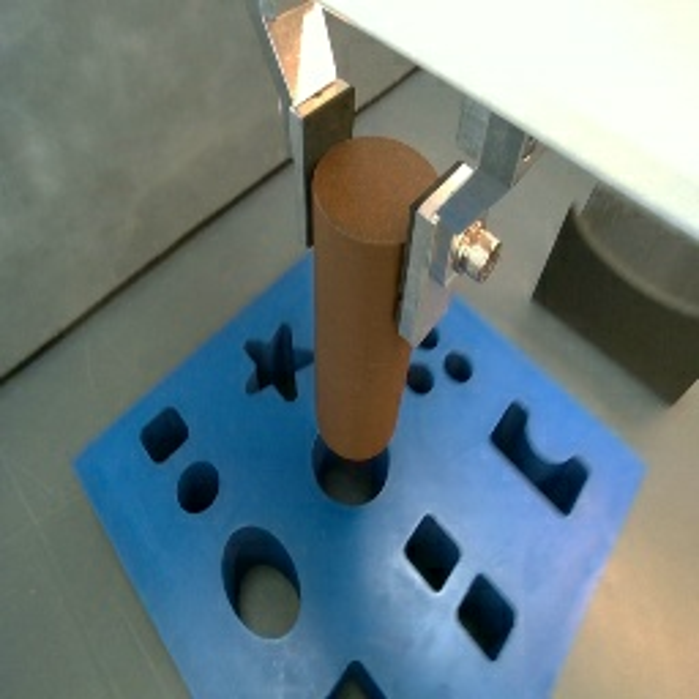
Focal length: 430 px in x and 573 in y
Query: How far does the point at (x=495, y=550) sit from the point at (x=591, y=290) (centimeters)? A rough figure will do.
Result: ~19 centimeters
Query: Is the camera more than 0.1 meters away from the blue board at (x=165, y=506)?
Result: yes
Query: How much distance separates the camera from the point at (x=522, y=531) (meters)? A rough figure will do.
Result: ~0.22 meters
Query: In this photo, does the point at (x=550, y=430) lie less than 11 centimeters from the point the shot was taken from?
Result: no
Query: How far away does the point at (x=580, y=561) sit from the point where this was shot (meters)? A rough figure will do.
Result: ~0.22 meters
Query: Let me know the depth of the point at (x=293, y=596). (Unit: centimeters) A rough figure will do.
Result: ~25 centimeters
